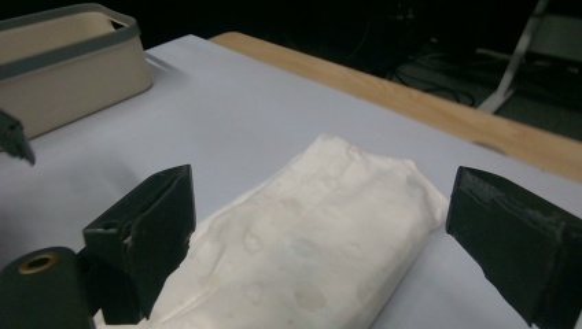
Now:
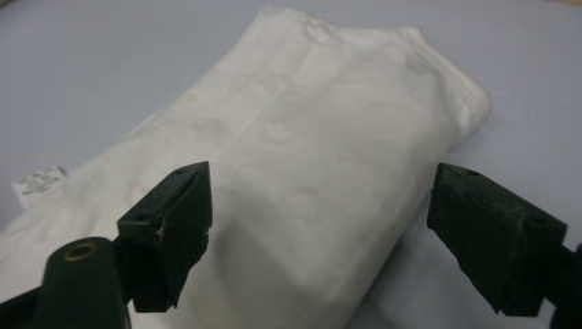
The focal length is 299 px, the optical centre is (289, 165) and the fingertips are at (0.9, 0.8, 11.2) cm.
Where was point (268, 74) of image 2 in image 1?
[325, 176]
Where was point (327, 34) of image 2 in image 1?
[360, 156]
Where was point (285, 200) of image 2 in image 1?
[341, 248]
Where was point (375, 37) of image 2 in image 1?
[389, 162]
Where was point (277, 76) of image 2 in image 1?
[331, 177]
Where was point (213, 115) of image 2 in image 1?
[292, 196]
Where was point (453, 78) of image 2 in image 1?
[432, 192]
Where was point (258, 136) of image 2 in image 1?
[322, 211]
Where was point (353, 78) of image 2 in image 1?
[377, 185]
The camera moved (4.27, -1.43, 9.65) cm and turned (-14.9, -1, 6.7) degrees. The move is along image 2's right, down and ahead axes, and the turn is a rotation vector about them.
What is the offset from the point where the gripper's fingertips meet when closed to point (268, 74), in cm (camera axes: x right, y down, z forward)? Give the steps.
Match in image 1: (325, 176)
Lens distortion: small
Without the rotation = (325, 176) rotated by (14.9, 1, -6.7) degrees = (328, 92)
Disparity in x = 328 - 268 = 60 px
Pixels from centre = 328 - 289 = 39 px
Depth = (focal length · move right - pixels from centre · move ahead) / disparity = (299 · 4.27 - 39 · 9.65) / 60 = (1276.73 - 376.35) / 60 = 900.38 / 60 = 15.0 cm
Right of the camera = (x - centre x) · depth / focal length = (268 - 289) · 15.0 / 299 = -1.1 cm
Down from the camera = (y - centre y) · depth / focal length = (74 - 165) · 15.0 / 299 = -4.6 cm
Offset = (right, down, depth) - fingertips = (-1.1, -4.6, 15.0) - (0.9, 0.8, 11.2) = (-2.0, -5.4, 3.8) cm
Between the fingers? no
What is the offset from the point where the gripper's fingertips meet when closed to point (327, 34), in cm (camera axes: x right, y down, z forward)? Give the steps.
Match in image 1: (360, 156)
Lens distortion: small
Without the rotation = (360, 156) rotated by (14.9, 1, -6.7) degrees = (363, 66)
Disparity in x = 363 - 327 = 36 px
Pixels from centre = 363 - 289 = 74 px
Depth = (focal length · move right - pixels from centre · move ahead) / disparity = (299 · 4.27 - 74 · 9.65) / 36 = (1276.73 - 714.1) / 36 = 562.63 / 36 = 15.6 cm
Right of the camera = (x - centre x) · depth / focal length = (327 - 289) · 15.6 / 299 = 2.0 cm
Down from the camera = (y - centre y) · depth / focal length = (34 - 165) · 15.6 / 299 = -6.8 cm
Offset = (right, down, depth) - fingertips = (2.0, -6.8, 15.6) - (0.9, 0.8, 11.2) = (1.1, -7.6, 4.4) cm
Between the fingers? no
